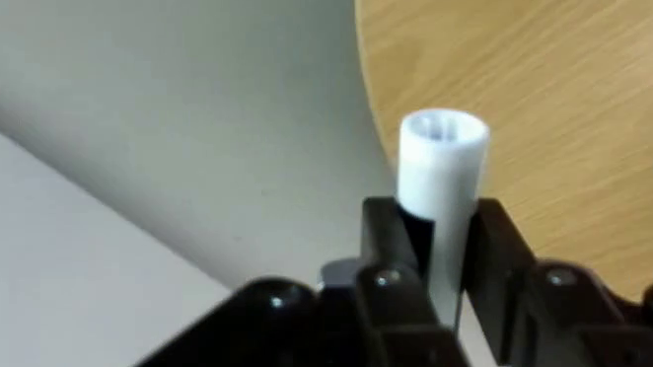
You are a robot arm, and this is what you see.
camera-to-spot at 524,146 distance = 475 mm.
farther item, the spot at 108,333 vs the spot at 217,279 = The spot at 217,279.
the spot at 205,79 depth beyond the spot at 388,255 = 448 mm.
